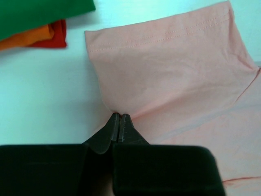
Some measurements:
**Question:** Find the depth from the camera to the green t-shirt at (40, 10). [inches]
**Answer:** Somewhere near 5.3 in.

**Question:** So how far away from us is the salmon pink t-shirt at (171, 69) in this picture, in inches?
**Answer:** Depth: 8.2 in.

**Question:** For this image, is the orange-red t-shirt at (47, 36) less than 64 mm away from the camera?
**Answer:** no

